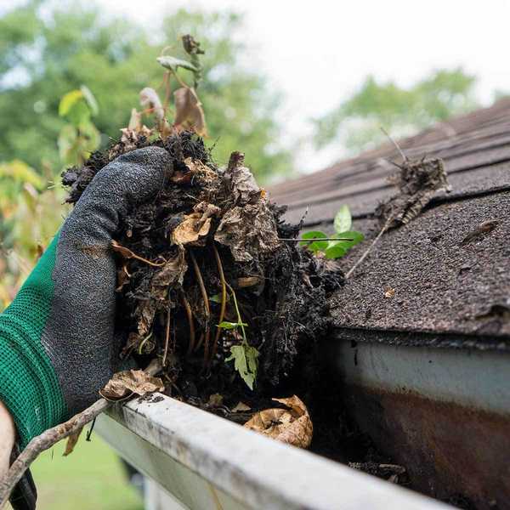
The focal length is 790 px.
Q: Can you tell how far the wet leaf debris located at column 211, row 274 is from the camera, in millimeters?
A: About 444 mm
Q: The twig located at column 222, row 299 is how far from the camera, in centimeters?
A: About 44 cm
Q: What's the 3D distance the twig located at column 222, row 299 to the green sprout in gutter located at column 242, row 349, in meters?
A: About 0.03 m
